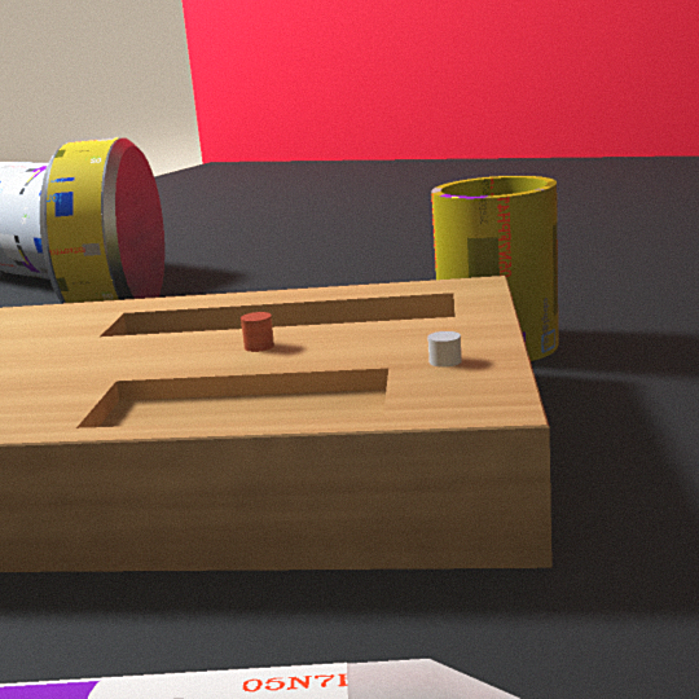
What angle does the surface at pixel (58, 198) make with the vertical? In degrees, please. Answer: 32
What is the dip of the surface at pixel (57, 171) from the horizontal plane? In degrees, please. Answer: 38
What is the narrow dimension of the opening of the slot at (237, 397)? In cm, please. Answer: 3
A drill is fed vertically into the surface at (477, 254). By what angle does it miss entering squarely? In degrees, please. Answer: 90
